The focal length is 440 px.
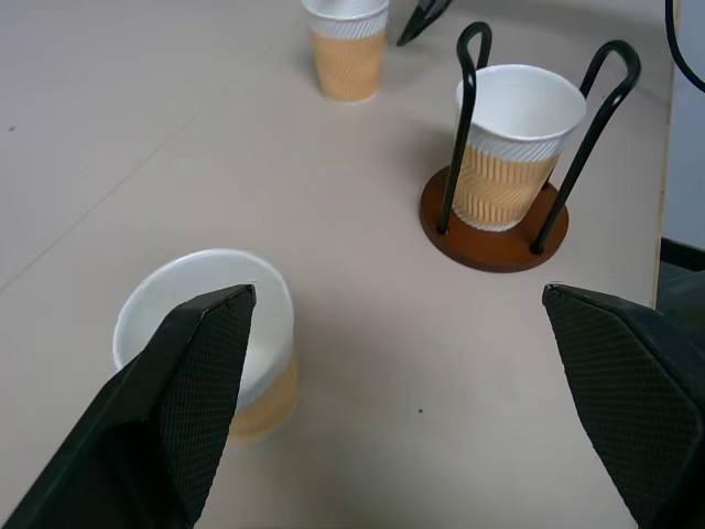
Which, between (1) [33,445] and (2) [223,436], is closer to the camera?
(2) [223,436]

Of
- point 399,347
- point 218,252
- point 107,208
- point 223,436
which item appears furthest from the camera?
point 107,208

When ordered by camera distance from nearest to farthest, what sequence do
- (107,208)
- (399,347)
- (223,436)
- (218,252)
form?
(223,436), (218,252), (399,347), (107,208)

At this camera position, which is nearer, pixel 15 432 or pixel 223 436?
pixel 223 436

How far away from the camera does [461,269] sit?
0.962ft

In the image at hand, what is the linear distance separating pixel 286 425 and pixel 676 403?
20.6cm

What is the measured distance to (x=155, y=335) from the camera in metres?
0.074

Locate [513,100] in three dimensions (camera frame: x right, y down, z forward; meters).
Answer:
(0.100, -0.103, 0.267)

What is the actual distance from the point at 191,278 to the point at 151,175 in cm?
20.0

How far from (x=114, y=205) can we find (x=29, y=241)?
0.216 ft

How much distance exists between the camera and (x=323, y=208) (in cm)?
33.0

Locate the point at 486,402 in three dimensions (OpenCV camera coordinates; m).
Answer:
(0.074, 0.076, 0.240)

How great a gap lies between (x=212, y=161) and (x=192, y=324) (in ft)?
1.051

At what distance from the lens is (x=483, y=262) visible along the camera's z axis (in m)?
0.286

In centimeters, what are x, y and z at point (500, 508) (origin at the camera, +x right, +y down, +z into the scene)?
(7.2, 11.9, 21.0)

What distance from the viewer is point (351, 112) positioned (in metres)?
0.393

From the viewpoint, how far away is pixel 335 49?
35.5 centimetres

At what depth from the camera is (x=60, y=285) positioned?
30.2cm

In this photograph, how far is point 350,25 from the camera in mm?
336

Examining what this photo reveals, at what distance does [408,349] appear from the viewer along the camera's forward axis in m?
0.261

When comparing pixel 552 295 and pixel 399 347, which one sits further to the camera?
pixel 399 347

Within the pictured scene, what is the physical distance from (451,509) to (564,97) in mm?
236

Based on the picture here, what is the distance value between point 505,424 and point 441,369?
0.044 m
